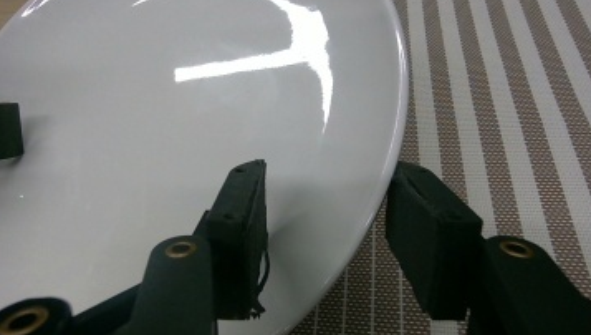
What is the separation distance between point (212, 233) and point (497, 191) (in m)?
0.166

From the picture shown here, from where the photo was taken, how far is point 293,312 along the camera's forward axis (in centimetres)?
7.9

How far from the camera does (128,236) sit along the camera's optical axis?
4.48 inches

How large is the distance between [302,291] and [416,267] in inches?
1.01

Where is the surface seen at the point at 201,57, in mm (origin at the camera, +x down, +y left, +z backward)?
(-45, 38, -146)

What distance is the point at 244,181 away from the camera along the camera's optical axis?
0.083 meters

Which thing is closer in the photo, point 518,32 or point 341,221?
point 341,221

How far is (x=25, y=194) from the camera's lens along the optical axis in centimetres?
13.8

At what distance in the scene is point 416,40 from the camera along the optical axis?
257 mm

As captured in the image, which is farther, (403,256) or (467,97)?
(467,97)

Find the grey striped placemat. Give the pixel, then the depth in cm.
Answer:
(525, 90), 21.6 cm

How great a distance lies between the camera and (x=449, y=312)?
0.238 feet

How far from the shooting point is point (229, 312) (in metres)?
0.072

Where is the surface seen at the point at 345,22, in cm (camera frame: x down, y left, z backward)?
(-4.5, -1.6, -11.2)

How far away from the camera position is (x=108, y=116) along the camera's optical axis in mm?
150

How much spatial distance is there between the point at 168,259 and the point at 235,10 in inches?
4.58

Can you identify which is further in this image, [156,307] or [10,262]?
[10,262]

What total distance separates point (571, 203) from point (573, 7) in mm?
159
